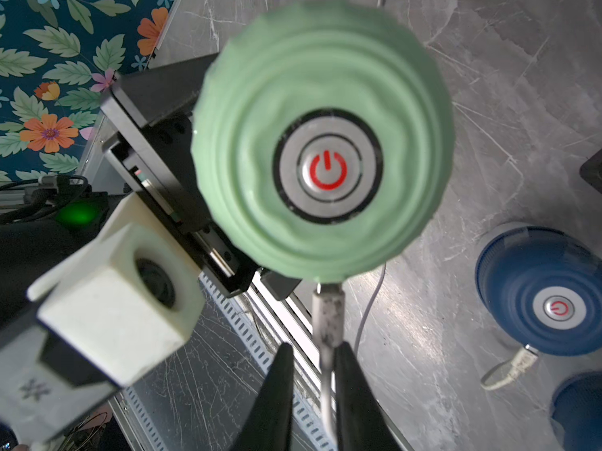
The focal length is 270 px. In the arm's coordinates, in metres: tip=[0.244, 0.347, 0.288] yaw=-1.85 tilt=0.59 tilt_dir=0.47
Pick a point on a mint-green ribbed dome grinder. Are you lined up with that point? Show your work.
Mint-green ribbed dome grinder: at (324, 142)
Spot straight below the gripper: (396, 237)
Error right in the image: about 0.015 m, after correcting for the viewing angle (in raw pixels, the point is left of the landing spot)
Error up in the image: about 0.066 m
Image right, in the arm's axes = (cos(yaw), sin(yaw)) = (cos(-1.85), sin(-1.85)) = (-0.276, -0.961)
Image up, in the arm's axes = (-sin(yaw), cos(yaw)) = (0.961, -0.276)
Move = error right * image right + error up * image up = 0.015 * (-0.276, -0.961) + 0.066 * (0.961, -0.276) = (0.059, -0.033) m
Target = tip + move = (0.244, 0.347) + (0.059, -0.033) = (0.303, 0.314) m
Length of the move = sqrt(0.059^2 + (-0.033)^2) = 0.068 m
Lined up (within 0.02 m)? 0.068 >= 0.02, so no
